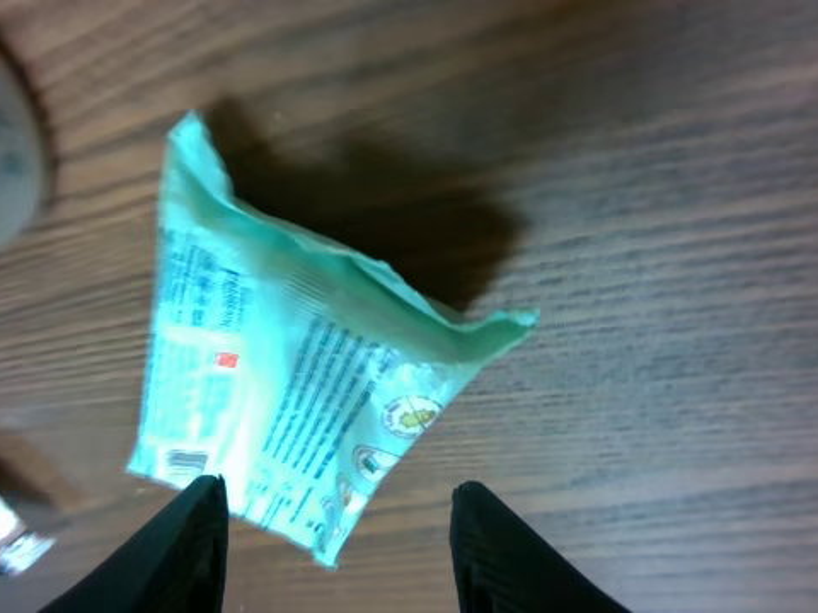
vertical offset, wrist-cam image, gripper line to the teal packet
12 mm up

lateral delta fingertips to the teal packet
7 mm left

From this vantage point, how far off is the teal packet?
around 116 mm

